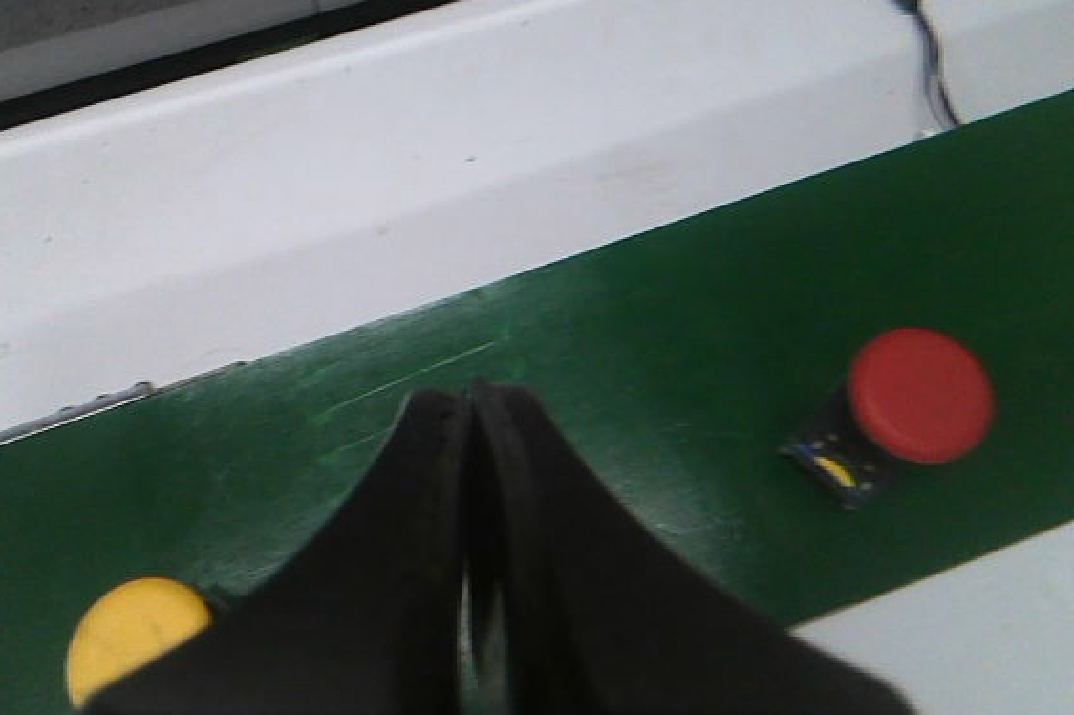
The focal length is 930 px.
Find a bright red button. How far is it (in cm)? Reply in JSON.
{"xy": [918, 387], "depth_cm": 27.8}
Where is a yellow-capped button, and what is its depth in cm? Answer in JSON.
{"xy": [146, 616], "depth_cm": 26.5}
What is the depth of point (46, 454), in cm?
33.3
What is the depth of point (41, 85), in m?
0.467
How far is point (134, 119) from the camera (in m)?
0.472
